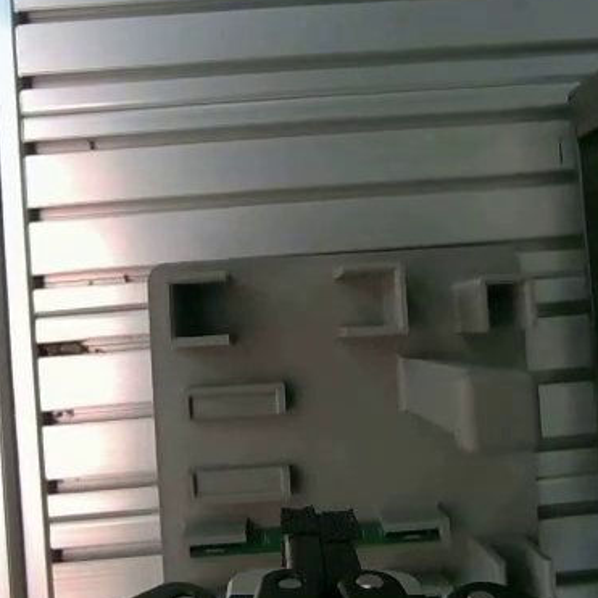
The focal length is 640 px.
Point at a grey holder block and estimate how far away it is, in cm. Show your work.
Pixel: (485, 406)
Opposite edges: (462, 449), (471, 366)
Size in the image = sqrt((471 - 462)^2 + (449 - 366)^2) = 83 px
Physical size ≈ 3.1 cm
Depth = focal length * physical size / size in the image = 640 * 3.1 / 83 = 23.9 cm
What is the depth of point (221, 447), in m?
0.363
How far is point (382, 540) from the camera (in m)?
0.343
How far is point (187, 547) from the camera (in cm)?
33.9
